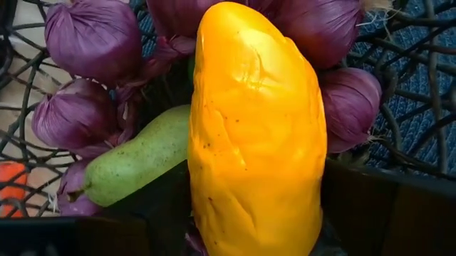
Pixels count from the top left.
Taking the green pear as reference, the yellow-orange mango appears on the right side in the photo.
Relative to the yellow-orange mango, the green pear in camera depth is farther.
